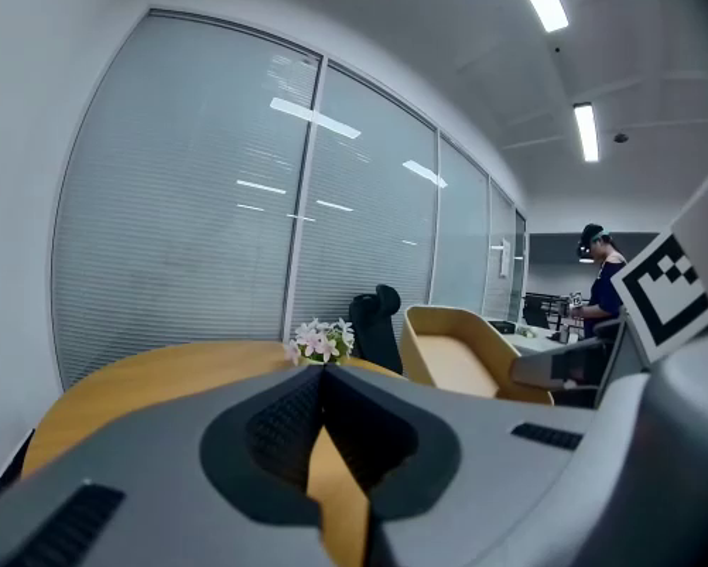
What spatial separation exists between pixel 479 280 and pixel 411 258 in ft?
3.811

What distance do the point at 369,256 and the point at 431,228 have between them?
0.631 meters

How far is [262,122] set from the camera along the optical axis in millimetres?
753

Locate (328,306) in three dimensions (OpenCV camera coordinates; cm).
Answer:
(-12.8, 11.7, 108.4)

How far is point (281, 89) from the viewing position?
0.769 meters

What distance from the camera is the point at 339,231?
41.98 inches

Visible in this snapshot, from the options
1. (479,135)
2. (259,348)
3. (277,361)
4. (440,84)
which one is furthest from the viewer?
(479,135)

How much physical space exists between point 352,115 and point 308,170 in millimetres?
487

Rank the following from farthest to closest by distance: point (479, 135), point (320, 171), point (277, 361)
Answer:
point (479, 135) → point (320, 171) → point (277, 361)

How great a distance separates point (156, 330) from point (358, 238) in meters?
1.050

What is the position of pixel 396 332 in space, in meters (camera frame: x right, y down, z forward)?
(0.283, 0.328, 1.412)

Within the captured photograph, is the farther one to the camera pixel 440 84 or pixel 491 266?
pixel 491 266

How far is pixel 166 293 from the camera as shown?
0.641 meters

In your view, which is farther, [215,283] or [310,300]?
[310,300]

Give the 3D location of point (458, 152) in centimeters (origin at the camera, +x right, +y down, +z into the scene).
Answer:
(100.5, -118.5, 170.6)

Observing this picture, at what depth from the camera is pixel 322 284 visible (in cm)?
104.9

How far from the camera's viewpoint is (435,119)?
1490mm

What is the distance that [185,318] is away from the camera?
0.698 metres

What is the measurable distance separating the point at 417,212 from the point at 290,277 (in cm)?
97.7

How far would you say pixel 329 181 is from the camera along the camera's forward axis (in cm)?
99.5

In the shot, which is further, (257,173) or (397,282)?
(397,282)

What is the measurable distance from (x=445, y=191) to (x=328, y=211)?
1116 millimetres

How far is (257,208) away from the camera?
0.817 metres
